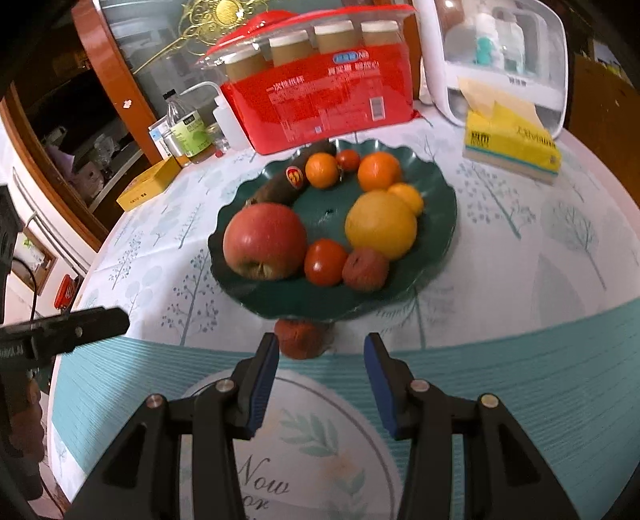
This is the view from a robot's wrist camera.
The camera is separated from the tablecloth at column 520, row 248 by 0.162 m.
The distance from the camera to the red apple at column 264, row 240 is 0.162 m.
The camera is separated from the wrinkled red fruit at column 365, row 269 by 0.152 m.
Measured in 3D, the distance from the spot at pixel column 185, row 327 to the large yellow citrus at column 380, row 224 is 0.199 m.
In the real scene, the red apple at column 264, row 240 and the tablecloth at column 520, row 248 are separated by 0.215 m, point to point.
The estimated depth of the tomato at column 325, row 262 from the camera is 0.172 m.
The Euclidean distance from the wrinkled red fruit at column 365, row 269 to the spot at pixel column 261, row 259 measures 0.070 m.
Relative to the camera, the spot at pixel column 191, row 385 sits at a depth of 0.173 m.
